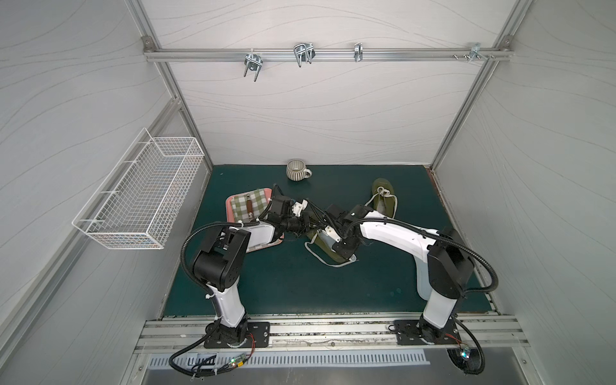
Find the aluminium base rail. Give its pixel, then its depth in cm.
(288, 333), 76.5 cm
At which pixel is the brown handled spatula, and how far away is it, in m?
(249, 203), 1.062 m
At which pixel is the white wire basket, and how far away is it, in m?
(162, 171), 0.775 m
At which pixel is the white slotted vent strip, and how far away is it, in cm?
(421, 359), 71.7 cm
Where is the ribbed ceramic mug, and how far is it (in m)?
(296, 170), 1.134 m
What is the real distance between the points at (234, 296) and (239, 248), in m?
0.174
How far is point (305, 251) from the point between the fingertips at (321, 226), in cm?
12.5
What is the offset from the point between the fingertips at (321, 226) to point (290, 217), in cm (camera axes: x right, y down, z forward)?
-11.6, -4.2, -6.8
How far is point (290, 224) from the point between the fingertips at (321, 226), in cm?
14.1
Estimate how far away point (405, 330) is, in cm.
75.7
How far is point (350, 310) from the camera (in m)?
0.803
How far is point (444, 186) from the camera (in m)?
1.224
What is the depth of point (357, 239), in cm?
64.0
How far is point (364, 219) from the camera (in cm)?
61.2
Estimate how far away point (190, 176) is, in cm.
73.9
